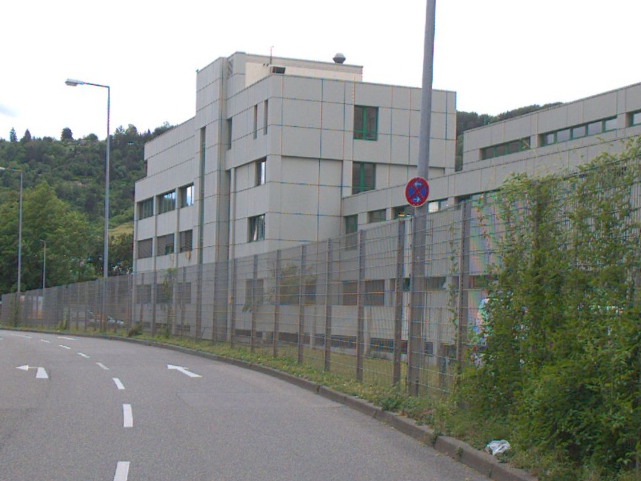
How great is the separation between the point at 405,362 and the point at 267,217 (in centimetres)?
5612

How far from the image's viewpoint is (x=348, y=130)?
7454 centimetres

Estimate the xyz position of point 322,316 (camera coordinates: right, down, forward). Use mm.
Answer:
(32, 1449, 22308)

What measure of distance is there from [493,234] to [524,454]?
3439mm

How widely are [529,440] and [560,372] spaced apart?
2.93 ft

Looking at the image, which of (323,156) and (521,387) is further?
(323,156)

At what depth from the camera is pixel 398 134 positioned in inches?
2988

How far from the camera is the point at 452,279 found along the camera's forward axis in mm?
14287

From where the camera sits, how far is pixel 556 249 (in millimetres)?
10741

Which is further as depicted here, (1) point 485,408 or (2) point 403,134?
(2) point 403,134

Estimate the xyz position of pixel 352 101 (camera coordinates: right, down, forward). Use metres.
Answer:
(2.08, -8.67, 74.81)

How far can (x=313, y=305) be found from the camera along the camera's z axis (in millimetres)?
23113

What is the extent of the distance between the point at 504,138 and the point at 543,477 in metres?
57.3

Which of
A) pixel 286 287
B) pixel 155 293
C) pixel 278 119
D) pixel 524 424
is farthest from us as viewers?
pixel 278 119

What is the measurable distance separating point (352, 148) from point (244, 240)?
9.61 m

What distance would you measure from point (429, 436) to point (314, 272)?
10.8 meters

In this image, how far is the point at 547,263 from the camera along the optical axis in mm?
11006

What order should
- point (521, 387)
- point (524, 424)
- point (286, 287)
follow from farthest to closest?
point (286, 287), point (521, 387), point (524, 424)

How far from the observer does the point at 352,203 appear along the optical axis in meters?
72.9

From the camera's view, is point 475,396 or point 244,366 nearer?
point 475,396

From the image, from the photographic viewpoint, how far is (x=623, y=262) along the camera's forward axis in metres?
9.16

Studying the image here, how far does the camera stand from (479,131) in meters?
68.2

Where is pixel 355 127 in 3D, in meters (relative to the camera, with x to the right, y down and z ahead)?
(2.40, -7.42, 78.49)
